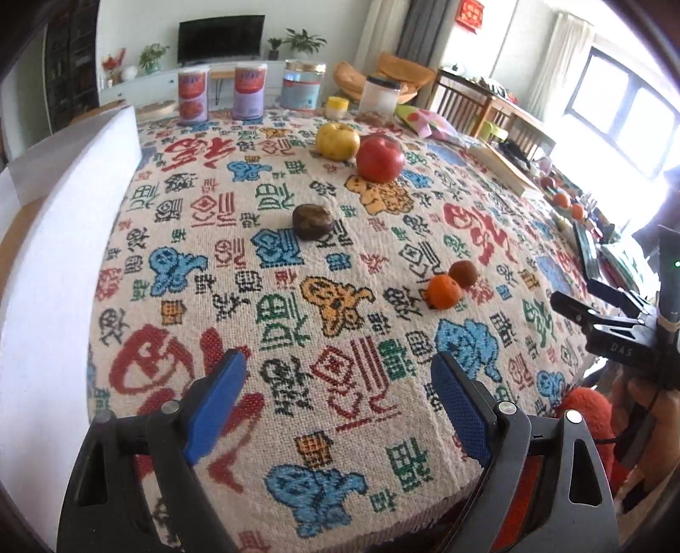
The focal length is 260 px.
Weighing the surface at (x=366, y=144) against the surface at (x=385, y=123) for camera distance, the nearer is the surface at (x=366, y=144).
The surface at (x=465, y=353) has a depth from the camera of 8.2 inches.
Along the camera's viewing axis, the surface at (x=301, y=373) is 6.9 inches out.
